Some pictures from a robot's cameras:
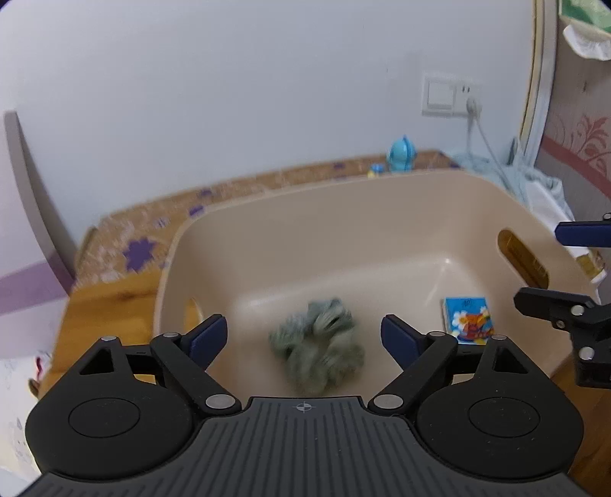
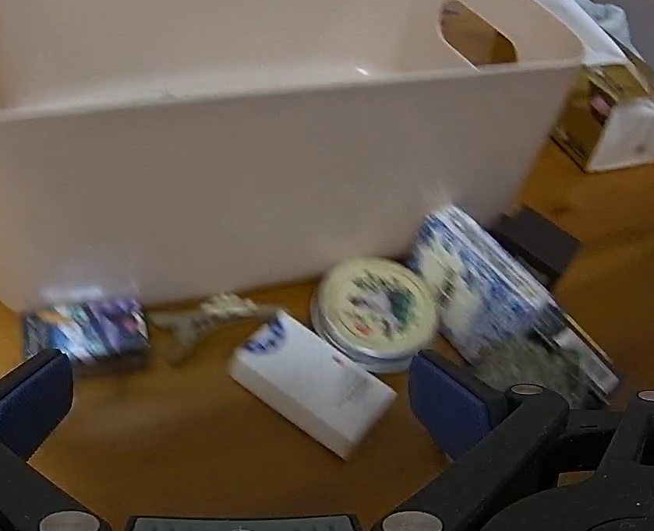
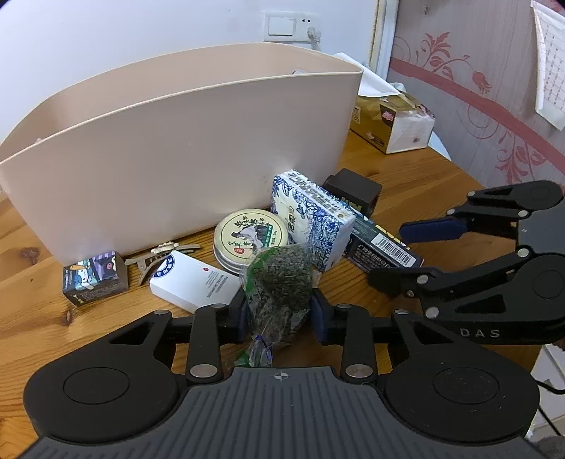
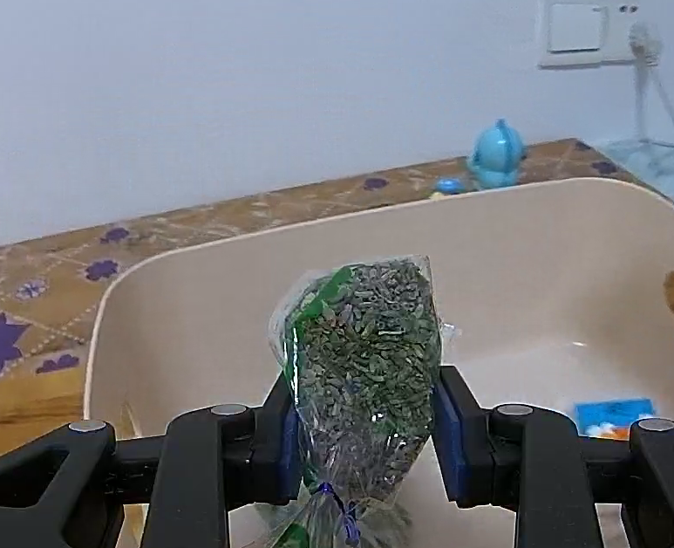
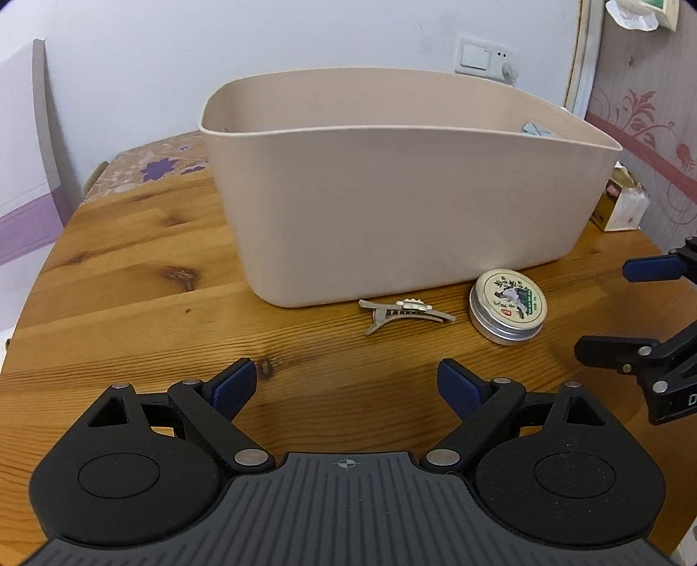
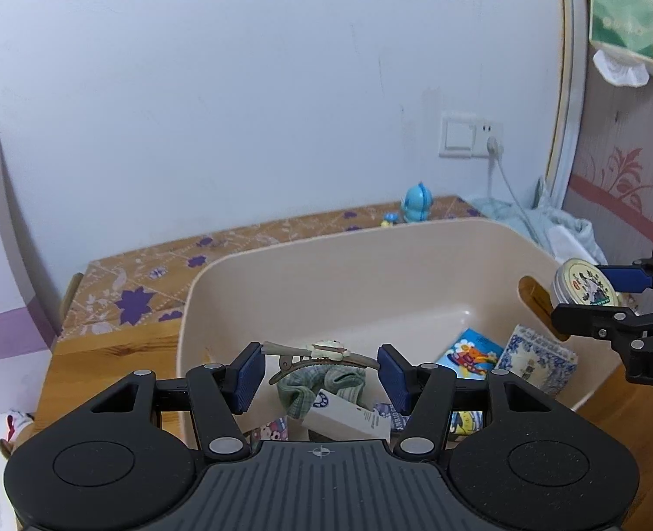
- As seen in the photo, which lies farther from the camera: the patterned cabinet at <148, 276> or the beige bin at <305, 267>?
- The patterned cabinet.
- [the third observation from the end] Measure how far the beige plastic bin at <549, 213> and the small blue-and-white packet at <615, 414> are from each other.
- 12.1 cm.
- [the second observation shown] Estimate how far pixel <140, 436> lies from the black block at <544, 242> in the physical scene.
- 21.1 cm.
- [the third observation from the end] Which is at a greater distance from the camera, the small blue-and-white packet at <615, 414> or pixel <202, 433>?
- The small blue-and-white packet at <615, 414>.
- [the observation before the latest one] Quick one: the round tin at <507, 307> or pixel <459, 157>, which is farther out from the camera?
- The round tin at <507, 307>.
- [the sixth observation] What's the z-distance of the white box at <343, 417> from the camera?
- 20.4 cm.
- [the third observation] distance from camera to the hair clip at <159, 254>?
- 18.1 cm.
